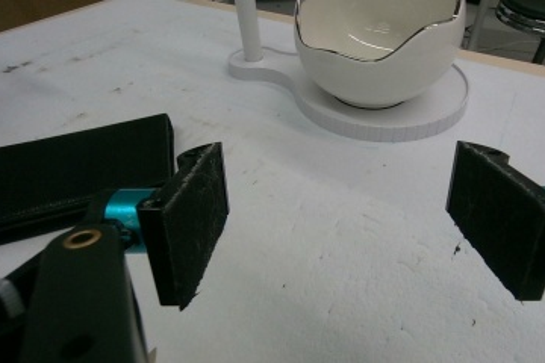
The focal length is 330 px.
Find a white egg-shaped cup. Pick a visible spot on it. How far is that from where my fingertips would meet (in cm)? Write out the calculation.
Where the fingertips would meet: at (337, 200), depth ~ 11.2 cm
White egg-shaped cup: at (377, 47), depth ~ 31.7 cm
Ahead = object depth - fingertip depth = 31.7 - 11.2 = 20.5 cm
Right of the fingertips ~ 5.5 cm
Down from the fingertips ~ -13.5 cm
Straight-line distance = sqrt(ahead**2 + right**2 + down**2) = sqrt(20.5**2 + 5.5**2 + (-13.5)**2) = 25.2 cm
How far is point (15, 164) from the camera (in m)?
0.24
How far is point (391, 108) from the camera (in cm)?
28.6
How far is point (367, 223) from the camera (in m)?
0.21
